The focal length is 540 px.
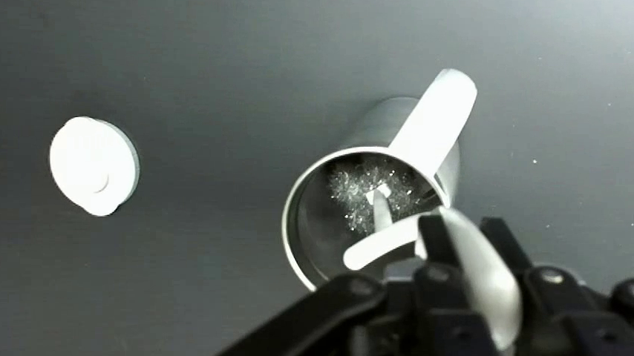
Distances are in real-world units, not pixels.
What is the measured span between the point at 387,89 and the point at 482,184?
0.393 ft

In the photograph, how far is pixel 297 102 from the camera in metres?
0.499

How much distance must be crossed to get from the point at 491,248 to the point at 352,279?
0.140 feet

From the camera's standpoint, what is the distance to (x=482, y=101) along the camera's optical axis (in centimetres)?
46.0

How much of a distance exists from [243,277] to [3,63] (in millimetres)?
312

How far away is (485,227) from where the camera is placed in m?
0.158

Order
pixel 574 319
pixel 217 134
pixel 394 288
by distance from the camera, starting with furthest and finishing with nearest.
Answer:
1. pixel 217 134
2. pixel 394 288
3. pixel 574 319

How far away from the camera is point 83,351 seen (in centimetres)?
62.4

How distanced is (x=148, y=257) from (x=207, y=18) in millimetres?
248

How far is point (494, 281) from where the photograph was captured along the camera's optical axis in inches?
4.96

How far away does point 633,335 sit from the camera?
0.092 meters

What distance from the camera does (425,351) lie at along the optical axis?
99mm

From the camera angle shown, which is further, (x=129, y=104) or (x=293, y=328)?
(x=129, y=104)

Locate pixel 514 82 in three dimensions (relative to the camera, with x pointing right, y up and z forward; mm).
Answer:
(167, 81, 450)

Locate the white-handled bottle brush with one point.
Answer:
(382,243)

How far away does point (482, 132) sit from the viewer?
0.466m

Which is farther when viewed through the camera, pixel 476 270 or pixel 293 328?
pixel 476 270

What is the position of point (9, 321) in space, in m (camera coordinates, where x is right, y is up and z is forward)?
(-0.341, -0.161, 0.637)
